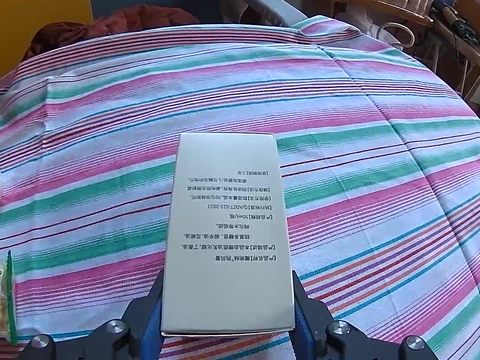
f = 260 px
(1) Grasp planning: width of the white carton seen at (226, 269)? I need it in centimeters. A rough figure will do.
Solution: 5 centimeters
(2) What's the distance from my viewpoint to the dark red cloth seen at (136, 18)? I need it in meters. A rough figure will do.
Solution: 0.41 meters
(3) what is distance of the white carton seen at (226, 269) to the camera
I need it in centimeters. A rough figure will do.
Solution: 10 centimeters
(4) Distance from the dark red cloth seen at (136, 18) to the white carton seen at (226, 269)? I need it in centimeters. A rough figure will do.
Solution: 54 centimeters
